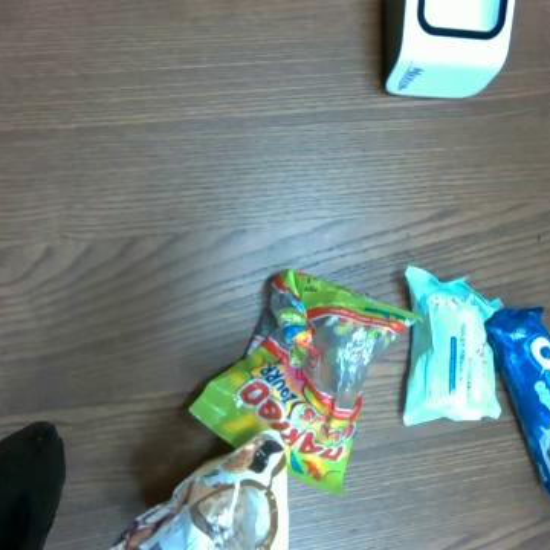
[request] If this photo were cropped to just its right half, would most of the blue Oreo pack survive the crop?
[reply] yes
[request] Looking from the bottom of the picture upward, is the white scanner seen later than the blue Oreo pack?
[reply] yes
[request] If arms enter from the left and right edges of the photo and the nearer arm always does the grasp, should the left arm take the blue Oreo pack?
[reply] no
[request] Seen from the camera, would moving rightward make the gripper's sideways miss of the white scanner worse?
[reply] no
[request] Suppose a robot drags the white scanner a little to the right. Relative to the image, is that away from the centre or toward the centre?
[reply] away from the centre
